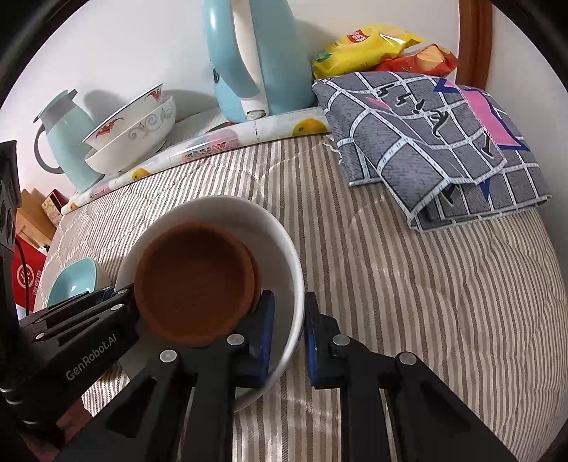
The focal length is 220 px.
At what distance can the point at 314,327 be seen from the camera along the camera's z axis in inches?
3.35

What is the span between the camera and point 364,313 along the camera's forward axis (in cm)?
13.5

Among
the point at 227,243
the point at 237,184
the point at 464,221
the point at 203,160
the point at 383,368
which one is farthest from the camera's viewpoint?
the point at 203,160

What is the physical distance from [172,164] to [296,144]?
16.7cm

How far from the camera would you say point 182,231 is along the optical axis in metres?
0.121

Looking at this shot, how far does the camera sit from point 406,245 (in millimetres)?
153

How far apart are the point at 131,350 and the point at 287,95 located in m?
0.302

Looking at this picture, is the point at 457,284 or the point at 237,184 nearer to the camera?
the point at 457,284

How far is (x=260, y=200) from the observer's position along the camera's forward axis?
20.2 cm

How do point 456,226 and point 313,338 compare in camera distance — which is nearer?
point 313,338

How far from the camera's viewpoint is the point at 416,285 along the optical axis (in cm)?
13.7

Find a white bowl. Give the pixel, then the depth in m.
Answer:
(284, 248), 0.104 m

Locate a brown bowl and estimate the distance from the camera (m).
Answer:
(195,284), 0.124 m

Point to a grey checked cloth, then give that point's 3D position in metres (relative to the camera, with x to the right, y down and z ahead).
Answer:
[443, 149], at (0.142, -0.085, 0.150)

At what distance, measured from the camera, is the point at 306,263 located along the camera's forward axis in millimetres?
162

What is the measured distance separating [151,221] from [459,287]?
1.022 feet

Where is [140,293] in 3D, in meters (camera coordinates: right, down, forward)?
(-0.084, 0.029, 0.101)

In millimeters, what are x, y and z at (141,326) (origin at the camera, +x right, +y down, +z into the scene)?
(-90, 52, 105)

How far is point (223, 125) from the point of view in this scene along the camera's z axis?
299 mm

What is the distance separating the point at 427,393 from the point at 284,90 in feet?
0.999
